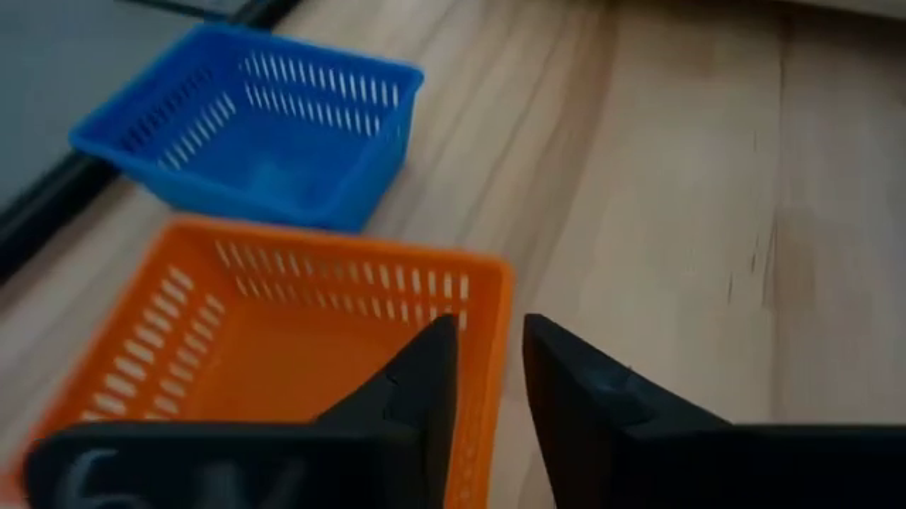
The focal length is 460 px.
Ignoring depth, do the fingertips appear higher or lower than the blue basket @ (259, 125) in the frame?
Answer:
Lower.
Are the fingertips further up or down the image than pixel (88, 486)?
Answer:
Up.
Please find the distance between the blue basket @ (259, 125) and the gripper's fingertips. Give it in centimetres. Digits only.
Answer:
27
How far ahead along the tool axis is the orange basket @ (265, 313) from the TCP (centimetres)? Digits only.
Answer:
11
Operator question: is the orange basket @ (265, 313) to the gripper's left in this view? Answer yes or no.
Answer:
Yes.
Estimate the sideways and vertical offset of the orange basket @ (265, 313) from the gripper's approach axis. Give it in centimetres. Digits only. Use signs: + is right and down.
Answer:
(-11, 5)
